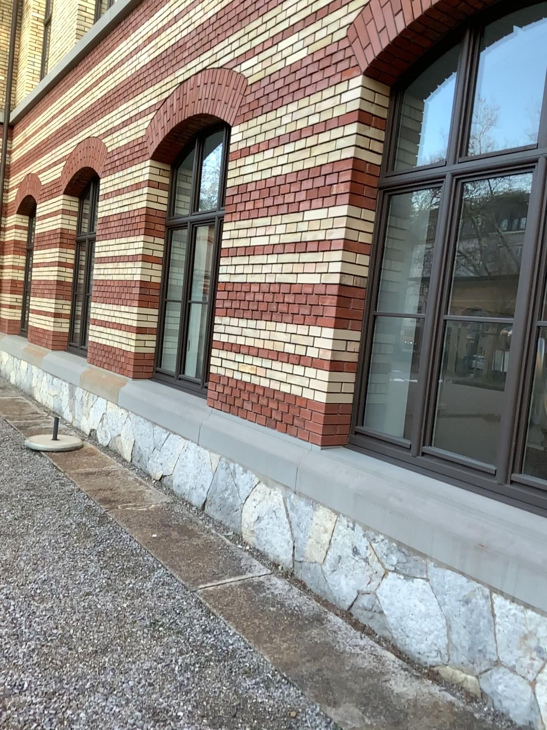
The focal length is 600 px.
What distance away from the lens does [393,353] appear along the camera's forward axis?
422 centimetres

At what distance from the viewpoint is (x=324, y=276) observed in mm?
3932

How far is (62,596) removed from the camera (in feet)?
11.0

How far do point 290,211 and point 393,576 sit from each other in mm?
2481

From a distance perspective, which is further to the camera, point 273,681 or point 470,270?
point 470,270

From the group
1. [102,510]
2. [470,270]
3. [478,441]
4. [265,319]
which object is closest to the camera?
[478,441]

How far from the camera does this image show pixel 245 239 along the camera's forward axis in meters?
4.76

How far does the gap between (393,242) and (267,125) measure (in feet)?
4.47

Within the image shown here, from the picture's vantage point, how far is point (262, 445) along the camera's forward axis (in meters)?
4.29

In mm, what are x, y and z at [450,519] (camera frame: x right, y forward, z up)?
(862, 2932, -785)

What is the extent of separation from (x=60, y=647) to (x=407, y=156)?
3622 mm

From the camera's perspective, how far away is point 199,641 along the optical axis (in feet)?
9.86

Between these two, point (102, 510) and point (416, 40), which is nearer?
point (416, 40)

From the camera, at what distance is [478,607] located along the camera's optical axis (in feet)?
8.92

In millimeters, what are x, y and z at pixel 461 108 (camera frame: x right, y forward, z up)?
(1060, 3387, 1393)

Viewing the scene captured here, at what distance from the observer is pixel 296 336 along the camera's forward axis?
4.14m

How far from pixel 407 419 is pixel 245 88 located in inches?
118

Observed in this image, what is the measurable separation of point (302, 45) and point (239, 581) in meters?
3.62

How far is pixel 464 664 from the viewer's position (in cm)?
278

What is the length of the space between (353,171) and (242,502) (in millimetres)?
2436

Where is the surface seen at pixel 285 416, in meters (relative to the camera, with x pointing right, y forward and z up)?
(0.09, 4.22, -0.41)

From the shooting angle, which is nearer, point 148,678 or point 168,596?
point 148,678

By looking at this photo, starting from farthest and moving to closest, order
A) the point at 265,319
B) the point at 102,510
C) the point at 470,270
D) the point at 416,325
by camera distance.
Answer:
1. the point at 102,510
2. the point at 265,319
3. the point at 416,325
4. the point at 470,270
